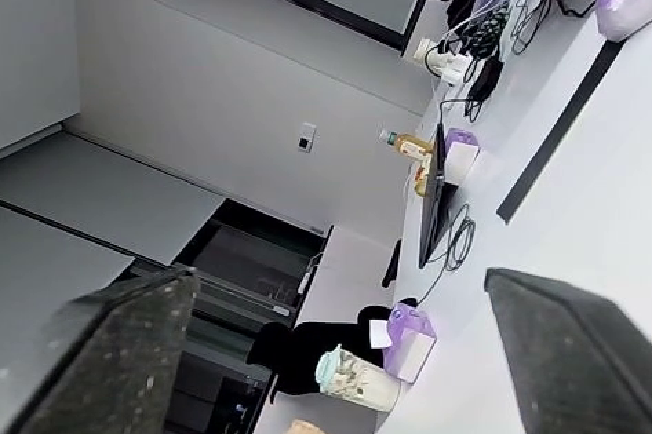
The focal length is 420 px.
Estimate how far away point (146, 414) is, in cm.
8.0
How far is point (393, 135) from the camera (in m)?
1.33
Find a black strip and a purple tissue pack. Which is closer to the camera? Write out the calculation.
Black strip: at (609, 48), depth ~ 52.2 cm
Purple tissue pack: at (411, 331), depth ~ 70.4 cm
Comparison: 52.2 < 70.4
Closer to the camera: black strip
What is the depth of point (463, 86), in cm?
128.4
